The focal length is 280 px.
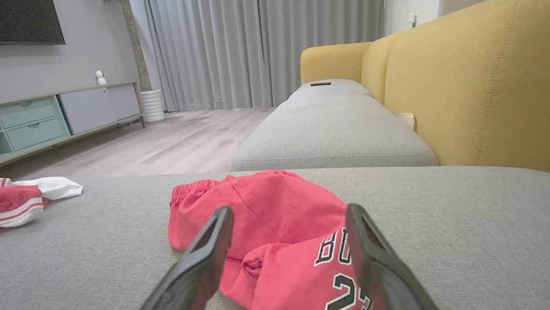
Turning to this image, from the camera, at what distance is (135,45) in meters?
3.406

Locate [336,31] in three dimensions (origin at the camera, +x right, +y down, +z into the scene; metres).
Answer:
(0.776, -1.535, 3.643)

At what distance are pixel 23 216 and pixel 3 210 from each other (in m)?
0.032

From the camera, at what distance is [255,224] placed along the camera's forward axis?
0.814 feet

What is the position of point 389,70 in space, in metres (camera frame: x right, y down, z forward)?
(0.622, -0.456, 1.550)

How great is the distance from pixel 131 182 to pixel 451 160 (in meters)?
0.723

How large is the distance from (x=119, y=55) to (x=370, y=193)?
3.800 m

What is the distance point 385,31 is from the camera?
11.340ft

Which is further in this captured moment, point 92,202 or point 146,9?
point 146,9

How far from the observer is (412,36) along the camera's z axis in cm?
116.5

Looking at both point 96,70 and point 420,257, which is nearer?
point 420,257

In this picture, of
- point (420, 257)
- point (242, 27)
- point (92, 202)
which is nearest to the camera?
point (420, 257)

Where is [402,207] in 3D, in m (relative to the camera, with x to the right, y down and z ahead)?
(0.160, 0.065, 0.335)

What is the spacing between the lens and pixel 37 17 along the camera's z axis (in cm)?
239.1

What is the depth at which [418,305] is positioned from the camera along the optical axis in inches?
2.31

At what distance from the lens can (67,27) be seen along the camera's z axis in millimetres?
2773

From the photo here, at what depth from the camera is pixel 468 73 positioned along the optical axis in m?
0.613

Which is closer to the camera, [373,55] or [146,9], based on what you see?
[373,55]

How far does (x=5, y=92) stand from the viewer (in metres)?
2.182

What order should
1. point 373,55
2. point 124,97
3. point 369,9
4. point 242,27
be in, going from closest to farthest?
point 373,55 → point 124,97 → point 369,9 → point 242,27

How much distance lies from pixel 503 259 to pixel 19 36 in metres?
3.130

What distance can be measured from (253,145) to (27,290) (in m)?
0.597

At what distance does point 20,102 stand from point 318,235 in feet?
8.204
